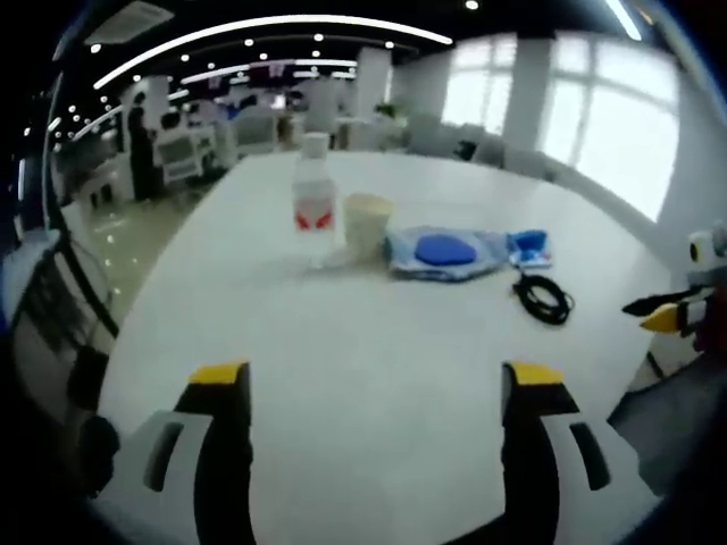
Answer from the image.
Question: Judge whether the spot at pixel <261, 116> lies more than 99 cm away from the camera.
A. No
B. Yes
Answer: B

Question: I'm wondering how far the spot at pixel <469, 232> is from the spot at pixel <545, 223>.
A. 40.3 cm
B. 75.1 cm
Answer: A

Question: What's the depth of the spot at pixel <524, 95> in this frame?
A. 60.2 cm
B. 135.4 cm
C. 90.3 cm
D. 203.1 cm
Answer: D

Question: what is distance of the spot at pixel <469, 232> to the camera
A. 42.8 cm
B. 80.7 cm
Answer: A

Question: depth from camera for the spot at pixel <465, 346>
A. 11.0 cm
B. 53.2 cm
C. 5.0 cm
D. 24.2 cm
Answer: D

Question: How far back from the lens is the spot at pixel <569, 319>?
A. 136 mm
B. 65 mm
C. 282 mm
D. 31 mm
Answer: C

